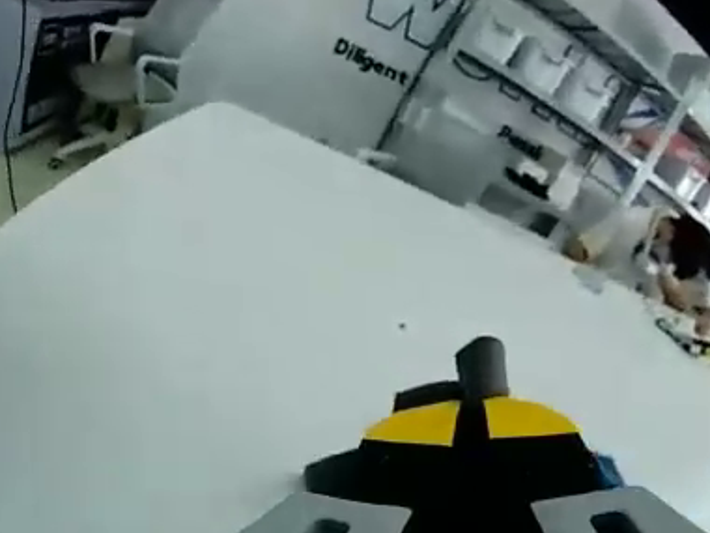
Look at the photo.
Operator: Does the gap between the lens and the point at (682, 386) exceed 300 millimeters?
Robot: Yes.
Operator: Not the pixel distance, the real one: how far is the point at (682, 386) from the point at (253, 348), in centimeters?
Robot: Roughly 91.7 centimeters.
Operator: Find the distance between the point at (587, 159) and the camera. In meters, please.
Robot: Roughly 2.634 meters.
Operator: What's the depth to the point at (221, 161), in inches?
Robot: Roughly 25.4 inches.
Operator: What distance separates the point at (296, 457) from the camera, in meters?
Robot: Roughly 0.287 meters.
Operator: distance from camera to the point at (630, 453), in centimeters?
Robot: Roughly 41.6 centimeters.
